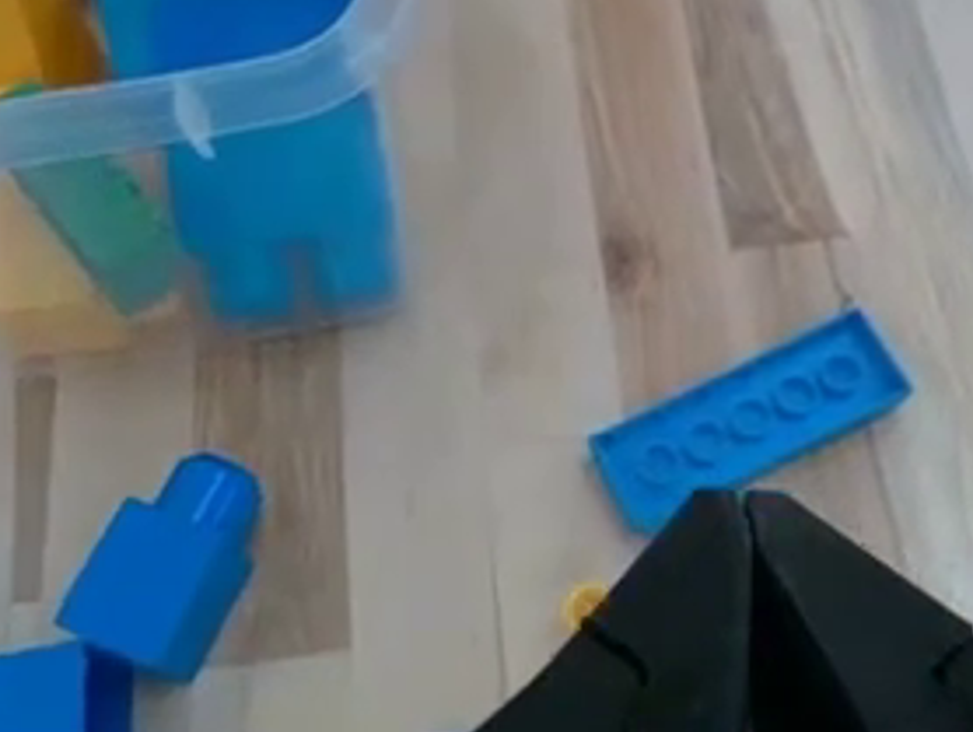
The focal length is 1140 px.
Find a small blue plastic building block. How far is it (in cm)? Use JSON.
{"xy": [820, 387], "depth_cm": 35.4}
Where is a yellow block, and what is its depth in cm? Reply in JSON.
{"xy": [12, 36], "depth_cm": 35.7}
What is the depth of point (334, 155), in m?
0.315
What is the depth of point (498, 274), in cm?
37.9
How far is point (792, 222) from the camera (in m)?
0.389
